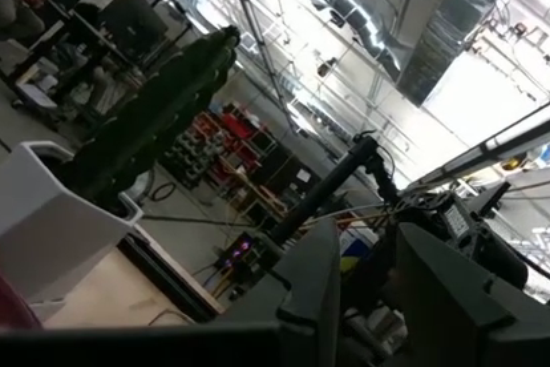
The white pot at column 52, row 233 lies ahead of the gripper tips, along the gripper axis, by 0.265m.
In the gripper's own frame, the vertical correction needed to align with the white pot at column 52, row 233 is 0.147m down.
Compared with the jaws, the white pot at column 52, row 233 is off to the left.
